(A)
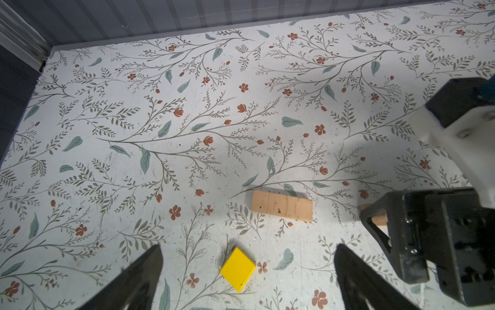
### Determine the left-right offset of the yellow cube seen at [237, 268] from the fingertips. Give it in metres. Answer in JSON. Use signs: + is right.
{"right_m": -0.009}

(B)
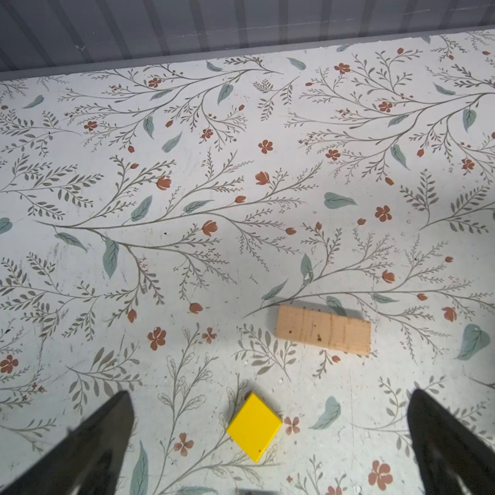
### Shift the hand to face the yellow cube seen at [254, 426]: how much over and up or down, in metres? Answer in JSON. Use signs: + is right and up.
{"right_m": -0.010, "up_m": -0.111}

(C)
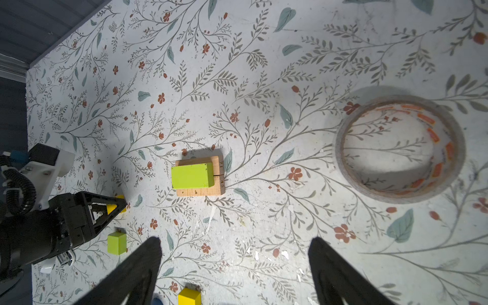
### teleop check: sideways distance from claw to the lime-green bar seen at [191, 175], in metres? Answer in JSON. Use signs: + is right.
{"right_m": -0.056}

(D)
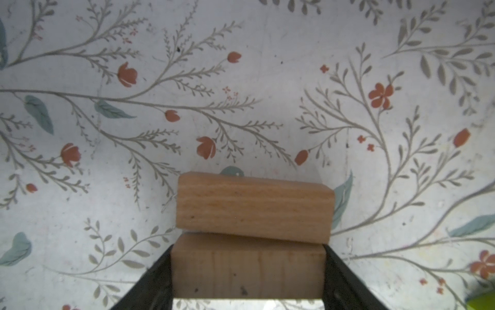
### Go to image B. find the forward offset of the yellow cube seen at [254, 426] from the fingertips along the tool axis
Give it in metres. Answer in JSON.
{"answer_m": 0.065}

